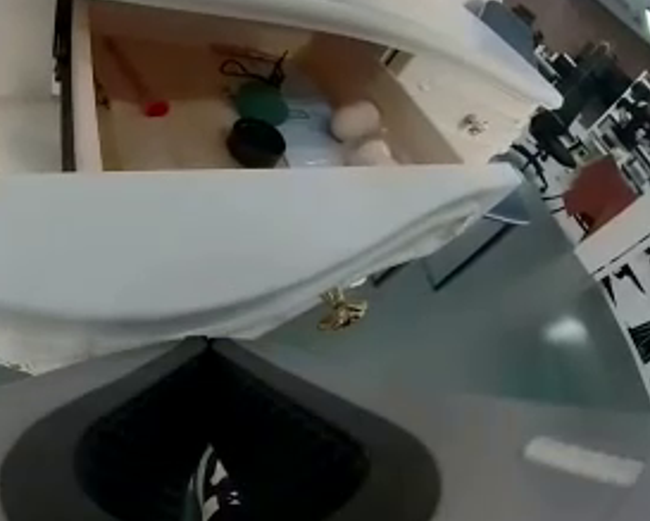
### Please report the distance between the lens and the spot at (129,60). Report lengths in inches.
10.1

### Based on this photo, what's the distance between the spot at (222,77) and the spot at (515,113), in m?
0.484

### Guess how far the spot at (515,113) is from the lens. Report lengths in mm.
560

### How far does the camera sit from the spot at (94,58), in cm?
23.2

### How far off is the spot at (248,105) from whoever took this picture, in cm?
30.1

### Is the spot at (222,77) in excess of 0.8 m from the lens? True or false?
false

